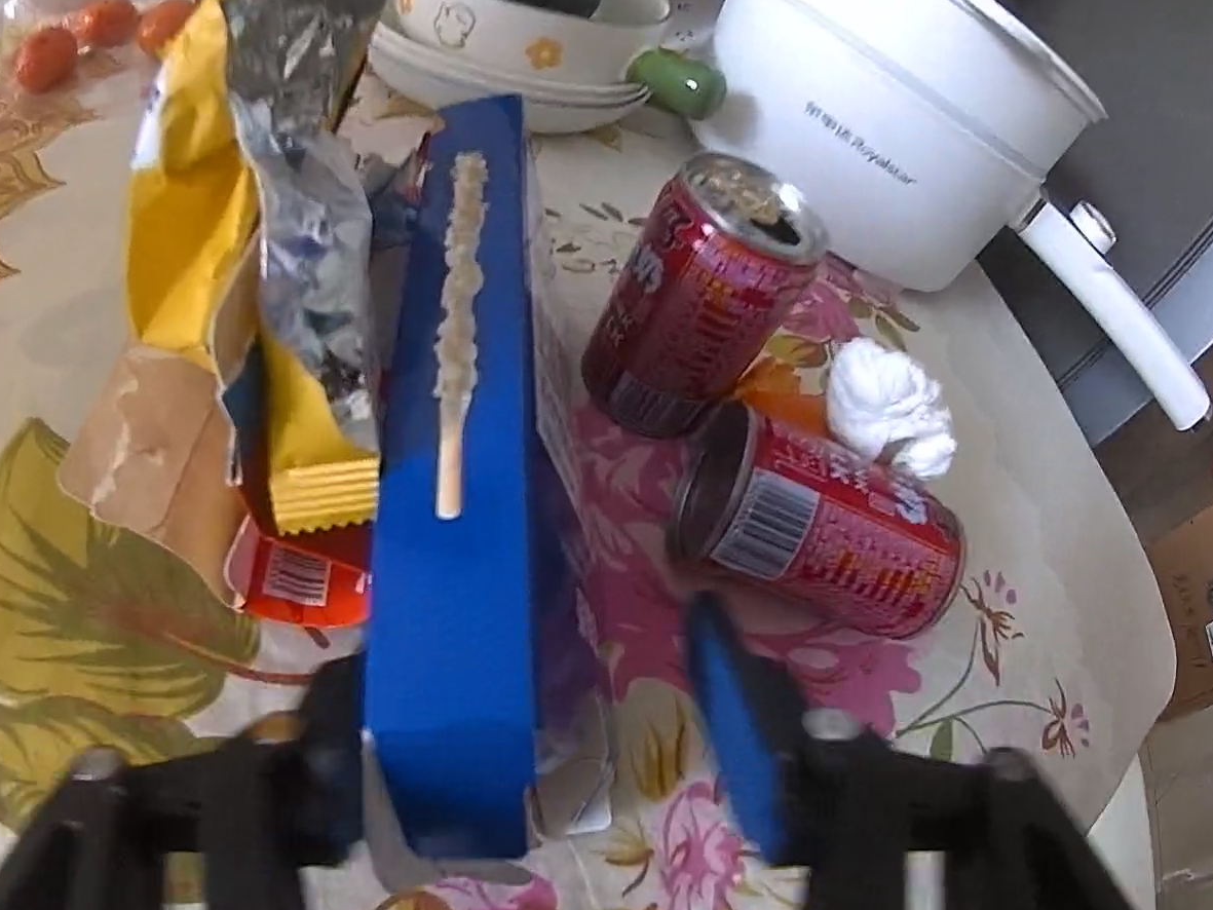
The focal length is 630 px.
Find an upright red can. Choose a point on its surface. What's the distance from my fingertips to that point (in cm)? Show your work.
Where the fingertips would meet: at (550, 612), depth ≈ 13.1 cm
Upright red can: at (698, 296), depth ≈ 16.3 cm
Forward = object depth − fingertip depth = 16.3 − 13.1 = 3.2 cm
Right of the fingertips ≈ 4.0 cm
Down from the fingertips ≈ -7.6 cm
Distance = √(forward² + right² + down²) = √(3.2² + 4.0² + (-7.6)²) = 9.2 cm
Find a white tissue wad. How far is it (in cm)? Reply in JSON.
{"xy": [888, 409], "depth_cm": 17.0}
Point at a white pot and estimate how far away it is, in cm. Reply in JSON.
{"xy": [878, 111], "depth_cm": 23.5}
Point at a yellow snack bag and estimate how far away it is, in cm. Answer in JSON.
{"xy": [241, 214], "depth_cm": 8.8}
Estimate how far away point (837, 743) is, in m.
0.07
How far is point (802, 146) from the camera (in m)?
0.27
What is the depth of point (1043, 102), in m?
0.20
